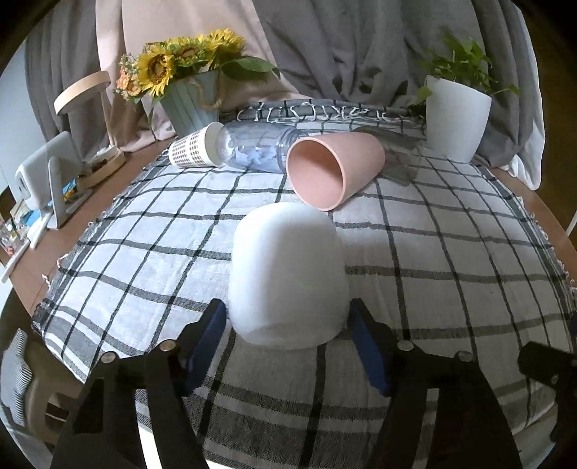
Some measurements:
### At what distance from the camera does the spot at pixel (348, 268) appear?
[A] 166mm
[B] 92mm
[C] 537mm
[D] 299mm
[A]

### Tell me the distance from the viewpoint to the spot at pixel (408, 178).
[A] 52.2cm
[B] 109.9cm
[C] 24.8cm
[C]

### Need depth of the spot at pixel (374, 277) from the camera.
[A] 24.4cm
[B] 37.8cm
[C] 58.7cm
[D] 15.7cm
[D]

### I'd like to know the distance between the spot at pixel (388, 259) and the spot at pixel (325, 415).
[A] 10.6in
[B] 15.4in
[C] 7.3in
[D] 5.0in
[D]

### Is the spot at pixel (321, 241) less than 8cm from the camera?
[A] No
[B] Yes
[A]

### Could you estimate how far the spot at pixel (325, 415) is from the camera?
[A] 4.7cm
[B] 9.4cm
[B]

